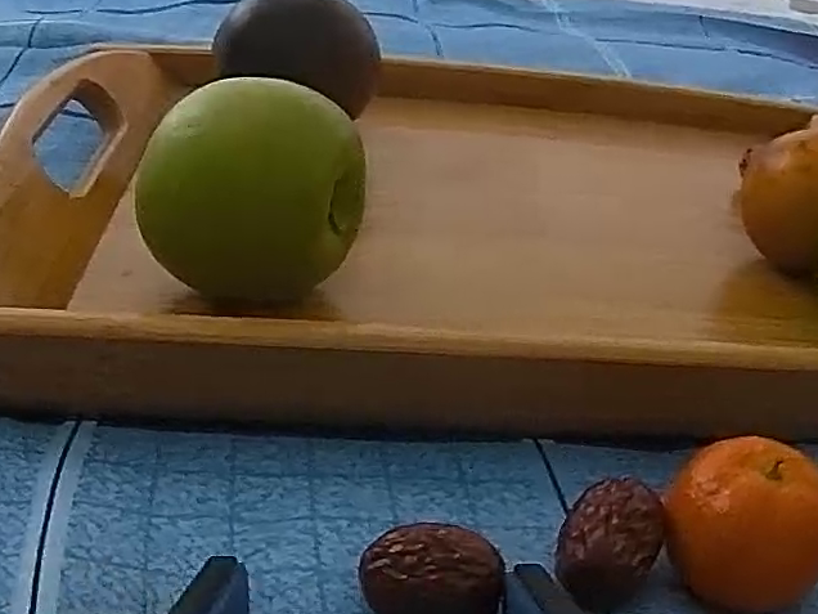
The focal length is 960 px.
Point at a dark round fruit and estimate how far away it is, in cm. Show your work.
Pixel: (295, 50)
Endpoints: (225, 18), (380, 66)
Size in pixels = sqrt((380 - 225)**2 + (66 - 18)**2) = 162 px
True size ~ 6.0 cm
Distance from the camera = focal length * true size / size in pixels = 960 * 6.0 / 162 = 35.6 cm
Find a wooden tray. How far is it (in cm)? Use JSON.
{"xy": [542, 197], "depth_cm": 33.9}
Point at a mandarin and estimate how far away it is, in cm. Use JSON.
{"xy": [751, 521], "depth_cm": 17.0}
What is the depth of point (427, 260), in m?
0.290
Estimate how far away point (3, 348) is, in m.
0.206
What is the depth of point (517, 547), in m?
0.190
